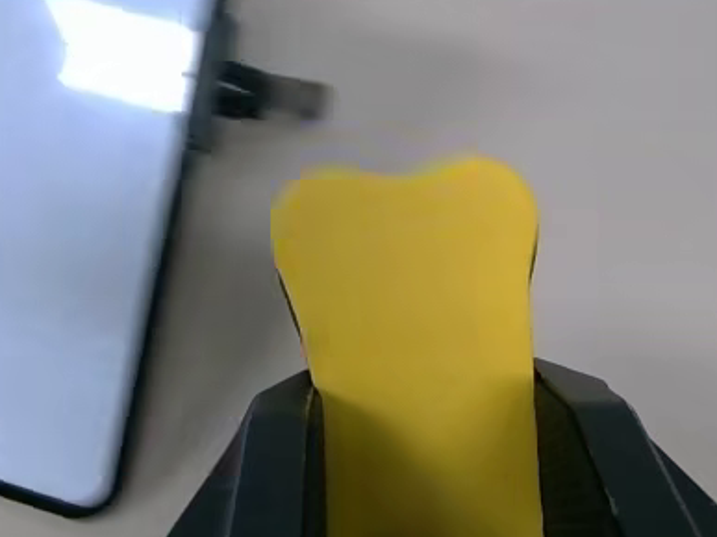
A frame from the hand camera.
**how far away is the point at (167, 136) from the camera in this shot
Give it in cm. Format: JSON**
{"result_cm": 19.2}

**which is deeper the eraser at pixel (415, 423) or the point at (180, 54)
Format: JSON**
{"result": "point at (180, 54)"}

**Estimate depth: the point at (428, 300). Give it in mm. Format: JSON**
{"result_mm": 94}

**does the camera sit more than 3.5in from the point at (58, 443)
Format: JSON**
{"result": true}

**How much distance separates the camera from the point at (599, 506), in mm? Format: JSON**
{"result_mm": 68}

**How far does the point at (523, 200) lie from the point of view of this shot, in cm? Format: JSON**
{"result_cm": 9.8}

